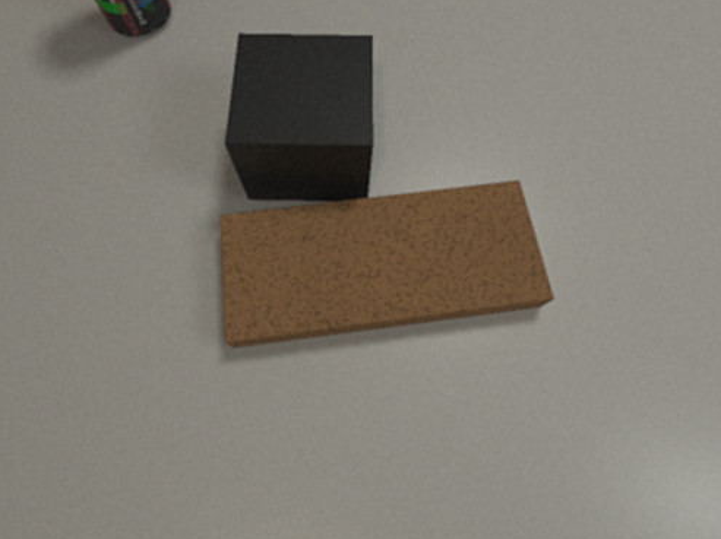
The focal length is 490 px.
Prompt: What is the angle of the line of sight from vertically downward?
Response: 17°

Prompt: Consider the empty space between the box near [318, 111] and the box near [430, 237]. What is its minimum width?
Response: 0.7 cm

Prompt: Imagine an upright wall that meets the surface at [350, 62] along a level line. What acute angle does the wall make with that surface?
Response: 90°

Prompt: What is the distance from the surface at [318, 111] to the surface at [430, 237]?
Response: 10.7 cm

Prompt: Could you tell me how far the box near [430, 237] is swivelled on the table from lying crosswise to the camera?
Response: 8°

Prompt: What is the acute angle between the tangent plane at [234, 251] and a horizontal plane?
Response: 0°

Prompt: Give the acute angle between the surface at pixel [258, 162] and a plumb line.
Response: 0°

